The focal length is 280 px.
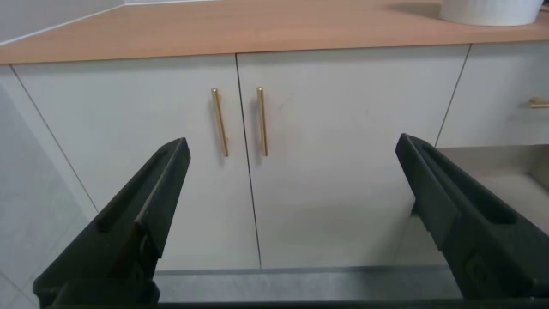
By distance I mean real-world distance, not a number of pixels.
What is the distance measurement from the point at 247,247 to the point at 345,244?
27.7cm

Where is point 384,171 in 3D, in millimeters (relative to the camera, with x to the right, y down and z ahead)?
(247, 33, 629)

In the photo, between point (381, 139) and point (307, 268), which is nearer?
point (381, 139)

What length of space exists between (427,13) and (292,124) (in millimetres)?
388

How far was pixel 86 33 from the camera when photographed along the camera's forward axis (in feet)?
1.843

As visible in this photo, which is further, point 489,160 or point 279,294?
point 279,294

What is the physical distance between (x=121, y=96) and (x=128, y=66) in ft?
0.207

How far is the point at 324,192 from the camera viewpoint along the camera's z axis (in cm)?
66.7

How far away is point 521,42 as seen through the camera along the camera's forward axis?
460 mm

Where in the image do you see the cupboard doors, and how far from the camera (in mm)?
(240, 172), 623 mm

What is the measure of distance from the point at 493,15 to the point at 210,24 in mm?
512

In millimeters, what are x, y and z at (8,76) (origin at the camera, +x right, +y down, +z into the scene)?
(-474, -141, 489)

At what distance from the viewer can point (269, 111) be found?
1.744 ft

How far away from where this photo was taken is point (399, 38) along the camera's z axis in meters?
0.447

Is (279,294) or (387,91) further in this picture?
(279,294)

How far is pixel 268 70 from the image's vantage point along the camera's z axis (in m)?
0.484

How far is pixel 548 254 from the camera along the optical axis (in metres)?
0.066

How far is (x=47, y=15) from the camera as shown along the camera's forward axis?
1.966 ft
